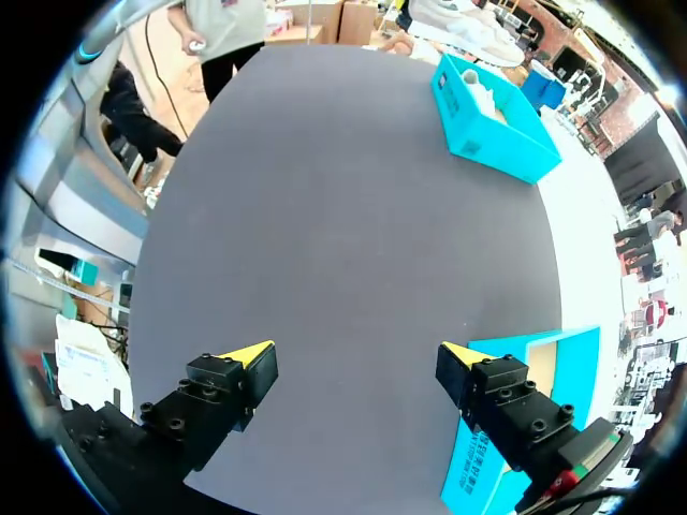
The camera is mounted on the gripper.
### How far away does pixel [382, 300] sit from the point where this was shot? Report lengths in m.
The z-distance from the camera to pixel [382, 300] is 0.343 m.

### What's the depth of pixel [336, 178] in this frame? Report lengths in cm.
Along the camera's viewing axis, pixel [336, 178] is 39.0 cm out.

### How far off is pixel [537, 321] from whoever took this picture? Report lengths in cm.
From where the picture was taken, pixel [537, 321] is about 37.6 cm away.

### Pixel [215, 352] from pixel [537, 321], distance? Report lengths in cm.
The actual distance between pixel [215, 352] and pixel [537, 321] is close to 63.0 cm.

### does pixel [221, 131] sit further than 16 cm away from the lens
Yes

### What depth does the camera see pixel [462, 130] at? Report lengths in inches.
Looking through the camera, pixel [462, 130] is about 15.5 in away.

